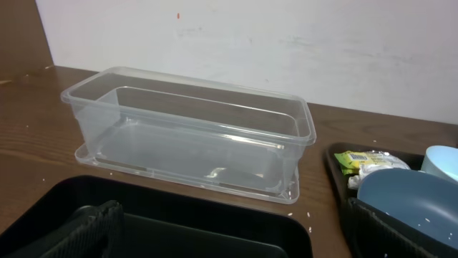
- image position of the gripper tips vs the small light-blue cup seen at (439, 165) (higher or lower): lower
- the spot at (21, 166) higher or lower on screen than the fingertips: higher
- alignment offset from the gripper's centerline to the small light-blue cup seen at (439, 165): 12 in right, 5 in down
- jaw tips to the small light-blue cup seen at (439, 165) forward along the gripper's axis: 9 in
